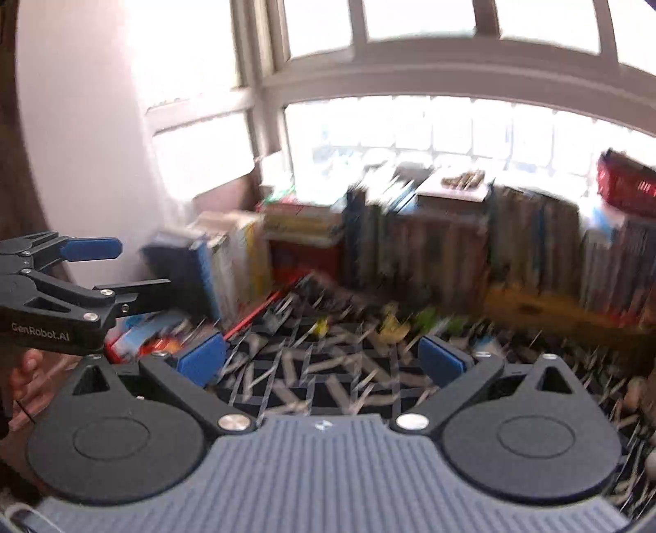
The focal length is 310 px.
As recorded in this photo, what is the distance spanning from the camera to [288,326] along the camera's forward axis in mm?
717

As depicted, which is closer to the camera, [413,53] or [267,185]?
[413,53]

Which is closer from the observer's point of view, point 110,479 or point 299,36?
point 110,479

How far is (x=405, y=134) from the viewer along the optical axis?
2.750 feet

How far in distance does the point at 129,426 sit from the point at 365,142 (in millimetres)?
986

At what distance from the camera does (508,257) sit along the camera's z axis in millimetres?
599

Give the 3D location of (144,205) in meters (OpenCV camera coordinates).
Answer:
(-0.463, -0.148, 0.677)

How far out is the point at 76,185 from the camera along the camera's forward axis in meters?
0.51

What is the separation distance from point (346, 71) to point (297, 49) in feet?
0.84

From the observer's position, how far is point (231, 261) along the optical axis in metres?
0.76

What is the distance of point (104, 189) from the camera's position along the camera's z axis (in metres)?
0.57

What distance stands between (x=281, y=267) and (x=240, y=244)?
156mm

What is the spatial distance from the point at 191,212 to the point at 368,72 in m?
0.64

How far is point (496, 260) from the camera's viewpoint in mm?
604

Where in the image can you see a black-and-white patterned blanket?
(311, 376)

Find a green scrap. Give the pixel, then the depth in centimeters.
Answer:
(426,317), 62.3 centimeters

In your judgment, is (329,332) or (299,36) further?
(299,36)

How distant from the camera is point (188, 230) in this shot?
2.153 ft

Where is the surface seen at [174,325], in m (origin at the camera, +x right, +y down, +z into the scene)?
(-0.341, 0.141, 0.622)
